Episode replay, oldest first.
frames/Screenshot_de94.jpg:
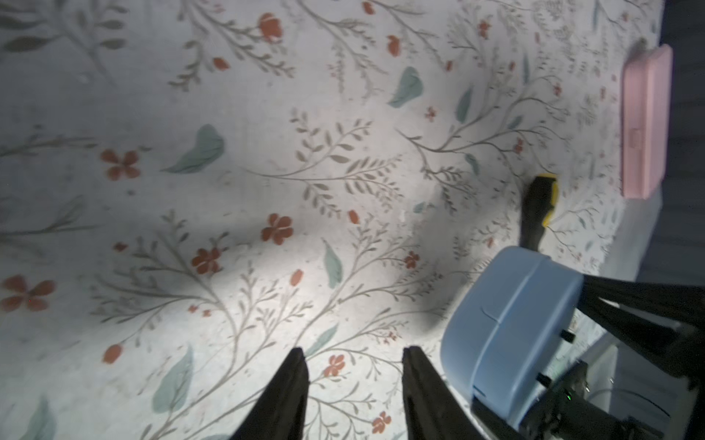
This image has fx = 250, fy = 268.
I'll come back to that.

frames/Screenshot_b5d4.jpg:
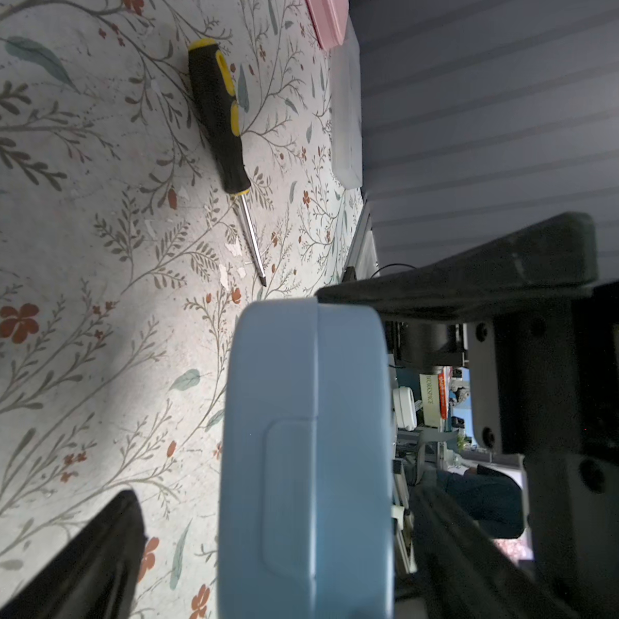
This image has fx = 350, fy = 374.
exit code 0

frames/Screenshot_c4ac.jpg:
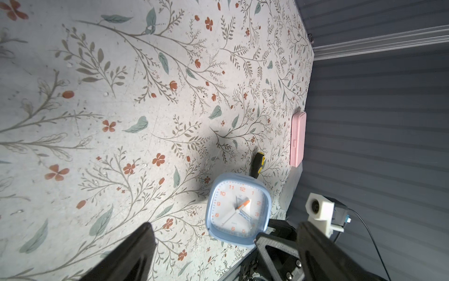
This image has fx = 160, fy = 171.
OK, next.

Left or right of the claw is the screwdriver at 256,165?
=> right
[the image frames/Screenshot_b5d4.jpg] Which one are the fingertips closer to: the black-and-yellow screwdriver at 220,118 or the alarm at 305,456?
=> the alarm
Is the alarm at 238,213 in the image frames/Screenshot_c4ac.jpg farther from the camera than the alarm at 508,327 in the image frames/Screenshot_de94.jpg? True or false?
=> true
